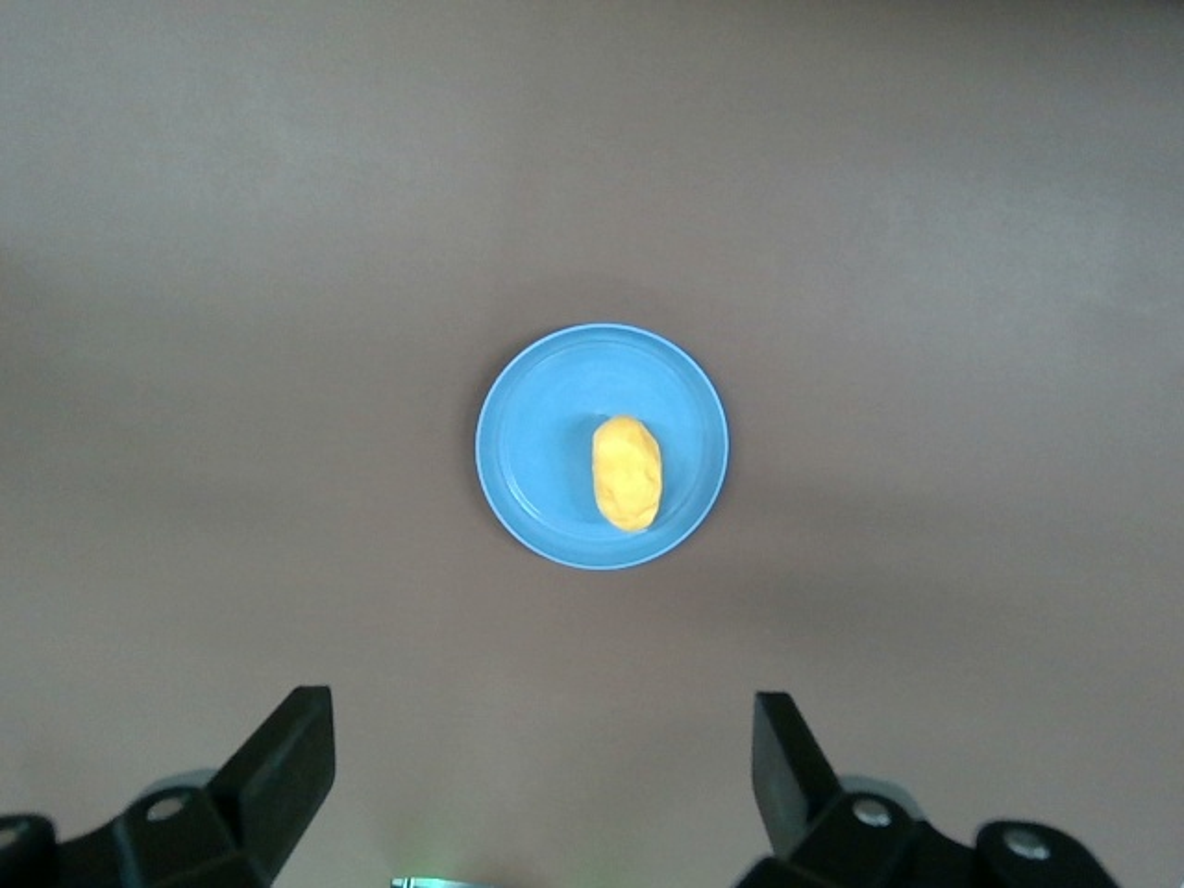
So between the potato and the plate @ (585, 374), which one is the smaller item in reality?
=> the potato
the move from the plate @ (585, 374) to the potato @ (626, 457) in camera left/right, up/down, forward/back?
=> right: 3.0 cm / down: 6.5 cm / back: 3.5 cm
